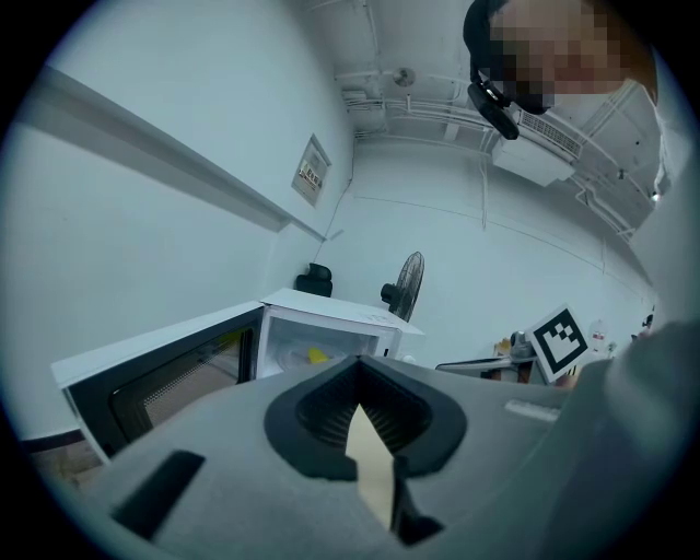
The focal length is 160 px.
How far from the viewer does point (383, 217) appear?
6.174ft

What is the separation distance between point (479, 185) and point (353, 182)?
5.370 ft

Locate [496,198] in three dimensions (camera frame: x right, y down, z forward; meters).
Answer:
(1.788, -1.005, 1.580)

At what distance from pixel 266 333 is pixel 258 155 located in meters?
1.040

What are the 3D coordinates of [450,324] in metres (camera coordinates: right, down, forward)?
(1.056, 0.511, 1.636)

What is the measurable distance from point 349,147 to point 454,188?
4.703 ft

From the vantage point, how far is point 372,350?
441 mm

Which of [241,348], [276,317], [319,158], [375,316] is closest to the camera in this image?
[241,348]

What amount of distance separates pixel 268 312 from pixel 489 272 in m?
2.126

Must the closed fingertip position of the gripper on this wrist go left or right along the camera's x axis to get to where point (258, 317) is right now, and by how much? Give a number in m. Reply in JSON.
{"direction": "left", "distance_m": 0.212}

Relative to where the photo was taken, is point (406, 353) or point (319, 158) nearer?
point (406, 353)

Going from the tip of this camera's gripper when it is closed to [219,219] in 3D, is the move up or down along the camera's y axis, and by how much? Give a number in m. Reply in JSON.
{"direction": "up", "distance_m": 0.414}

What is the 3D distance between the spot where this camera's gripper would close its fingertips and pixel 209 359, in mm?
246

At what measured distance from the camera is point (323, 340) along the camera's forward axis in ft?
2.079

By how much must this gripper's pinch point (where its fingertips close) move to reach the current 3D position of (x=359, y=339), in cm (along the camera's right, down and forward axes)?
(1.1, 16.5, 45.4)

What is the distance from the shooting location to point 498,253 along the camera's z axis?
1.559 meters

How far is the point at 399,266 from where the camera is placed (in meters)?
1.797

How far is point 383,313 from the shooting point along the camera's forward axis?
0.589 meters

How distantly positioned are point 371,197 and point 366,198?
0.184 feet

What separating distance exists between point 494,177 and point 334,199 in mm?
2144

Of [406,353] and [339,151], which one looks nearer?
[406,353]

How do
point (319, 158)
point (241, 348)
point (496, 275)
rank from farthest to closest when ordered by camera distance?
point (496, 275) > point (319, 158) > point (241, 348)

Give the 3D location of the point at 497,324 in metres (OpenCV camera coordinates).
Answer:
(1.645, 0.534, 1.515)

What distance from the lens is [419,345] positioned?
1.347 feet

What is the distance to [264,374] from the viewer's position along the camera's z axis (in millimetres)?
366

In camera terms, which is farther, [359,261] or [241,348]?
[359,261]

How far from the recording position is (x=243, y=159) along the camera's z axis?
70.0cm
